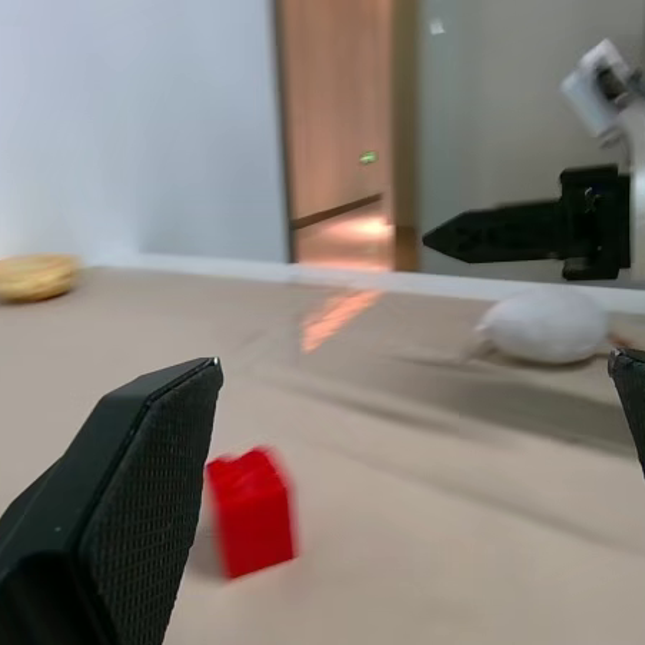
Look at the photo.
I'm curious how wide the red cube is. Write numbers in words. Three centimetres
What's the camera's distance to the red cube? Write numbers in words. Twenty-two centimetres
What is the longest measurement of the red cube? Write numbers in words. Five centimetres
